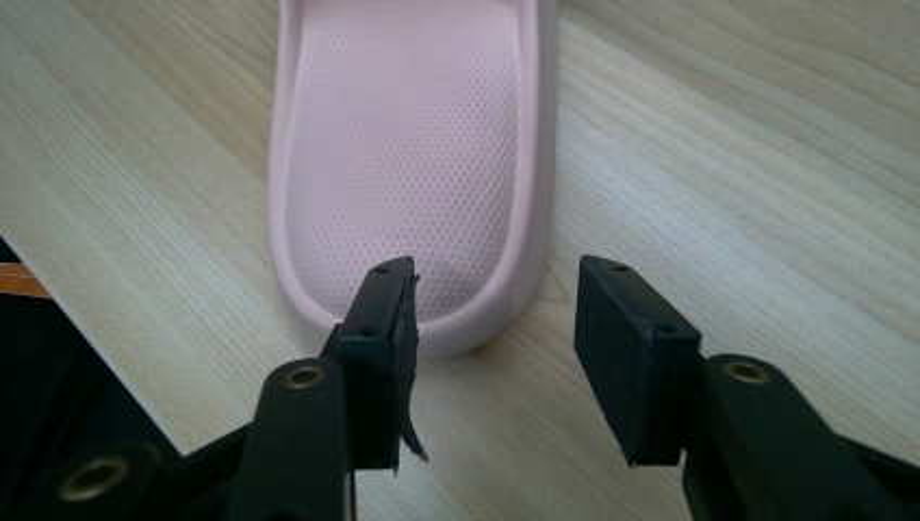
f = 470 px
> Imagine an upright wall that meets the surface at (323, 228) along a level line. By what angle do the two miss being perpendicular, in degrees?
12°
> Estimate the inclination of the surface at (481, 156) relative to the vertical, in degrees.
76°
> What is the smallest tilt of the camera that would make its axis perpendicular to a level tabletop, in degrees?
15°
